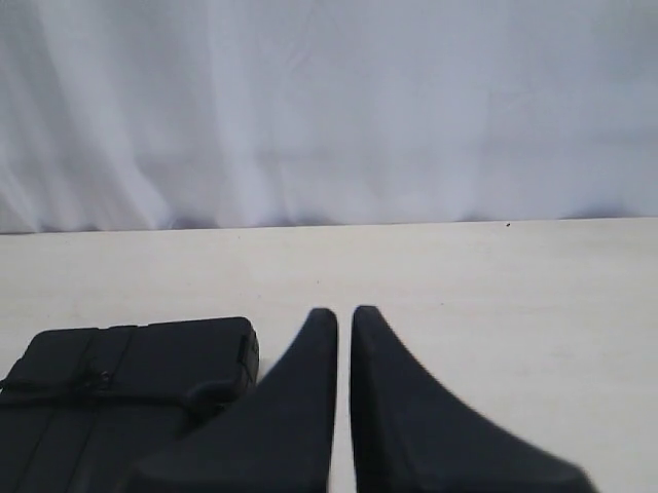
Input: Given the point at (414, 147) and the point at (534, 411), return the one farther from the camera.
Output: The point at (414, 147).
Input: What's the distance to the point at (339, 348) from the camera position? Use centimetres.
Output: 52.4 cm.
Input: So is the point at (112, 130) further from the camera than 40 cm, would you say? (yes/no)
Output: Yes.
